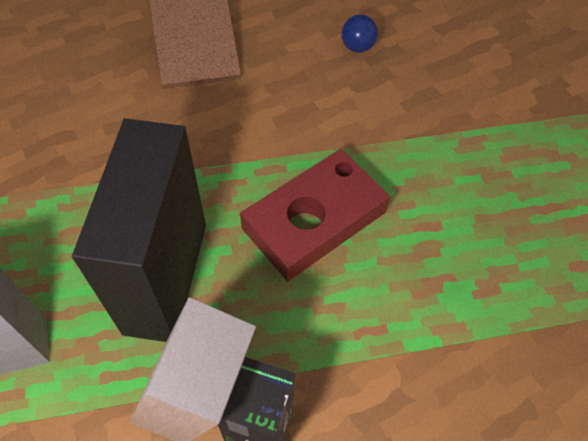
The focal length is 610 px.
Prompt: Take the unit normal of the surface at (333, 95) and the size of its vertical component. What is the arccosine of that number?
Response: 0 deg

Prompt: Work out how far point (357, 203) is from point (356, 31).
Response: 212 millimetres

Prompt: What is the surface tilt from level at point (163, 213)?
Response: 90 deg

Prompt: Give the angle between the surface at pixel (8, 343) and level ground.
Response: 90 deg

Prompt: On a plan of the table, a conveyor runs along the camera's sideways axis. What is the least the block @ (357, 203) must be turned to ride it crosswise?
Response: 50 deg

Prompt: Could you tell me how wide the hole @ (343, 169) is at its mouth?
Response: 17 millimetres

